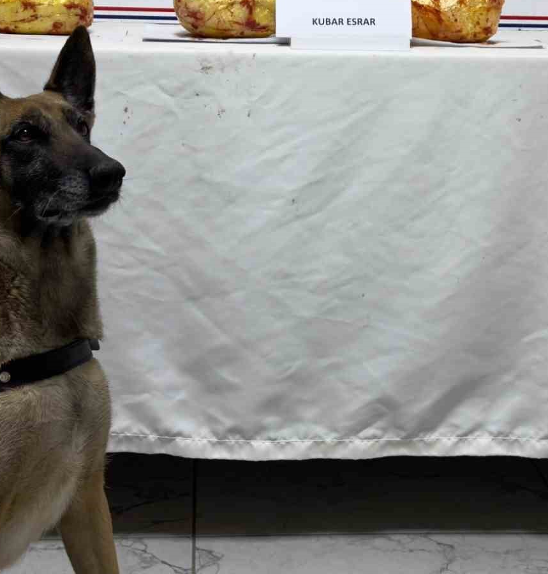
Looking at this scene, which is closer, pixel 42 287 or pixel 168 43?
pixel 42 287

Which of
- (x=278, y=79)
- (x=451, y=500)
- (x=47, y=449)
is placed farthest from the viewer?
(x=451, y=500)

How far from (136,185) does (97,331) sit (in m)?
0.54

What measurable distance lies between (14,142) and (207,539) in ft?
3.38

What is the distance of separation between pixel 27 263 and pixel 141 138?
0.61 meters

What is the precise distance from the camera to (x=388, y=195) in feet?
7.02

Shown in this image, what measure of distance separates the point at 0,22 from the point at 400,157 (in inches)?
30.0

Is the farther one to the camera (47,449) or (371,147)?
(371,147)

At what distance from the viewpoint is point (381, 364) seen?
2.21 meters

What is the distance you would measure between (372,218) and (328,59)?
0.28 m

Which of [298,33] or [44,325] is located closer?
[44,325]

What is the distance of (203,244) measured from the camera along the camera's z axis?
215 cm

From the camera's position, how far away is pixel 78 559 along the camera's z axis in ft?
5.69

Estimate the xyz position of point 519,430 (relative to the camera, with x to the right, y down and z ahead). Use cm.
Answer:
(44, 25, 223)

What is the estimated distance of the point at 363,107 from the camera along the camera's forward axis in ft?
6.92

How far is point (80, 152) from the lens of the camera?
1521 millimetres

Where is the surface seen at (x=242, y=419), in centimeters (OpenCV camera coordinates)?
(-6, 23, 223)

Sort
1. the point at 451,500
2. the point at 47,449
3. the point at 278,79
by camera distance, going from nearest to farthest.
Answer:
1. the point at 47,449
2. the point at 278,79
3. the point at 451,500

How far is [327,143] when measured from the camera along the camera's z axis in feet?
6.96

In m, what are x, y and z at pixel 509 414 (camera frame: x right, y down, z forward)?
(0.42, 0.22, 2.23)

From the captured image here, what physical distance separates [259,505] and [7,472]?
101 centimetres

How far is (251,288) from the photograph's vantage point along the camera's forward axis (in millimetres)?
2170

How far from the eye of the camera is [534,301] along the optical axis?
219cm
